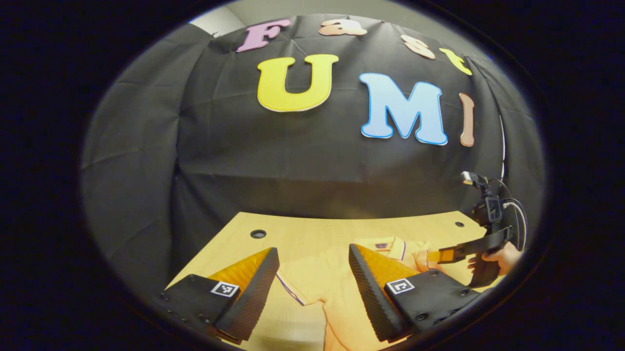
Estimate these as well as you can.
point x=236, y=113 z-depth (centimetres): 58.1
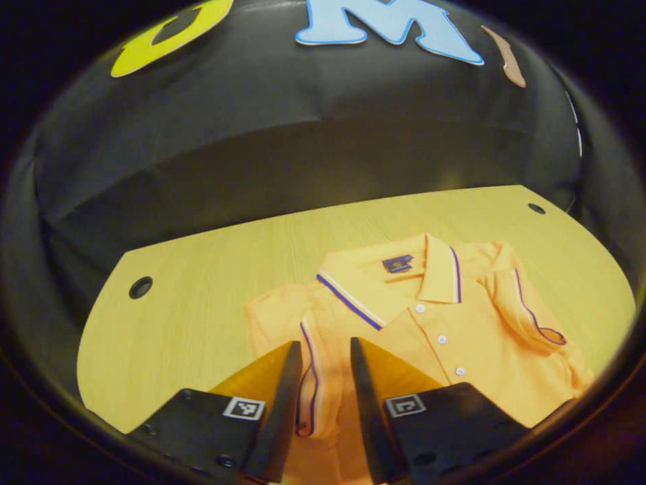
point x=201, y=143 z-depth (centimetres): 29.7
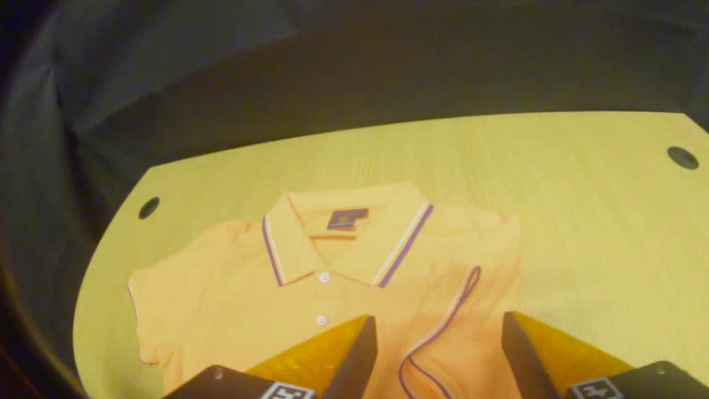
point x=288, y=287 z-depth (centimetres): 24.8
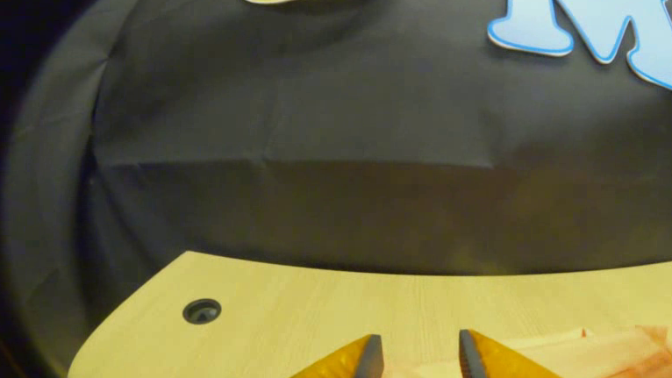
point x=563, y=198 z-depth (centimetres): 28.2
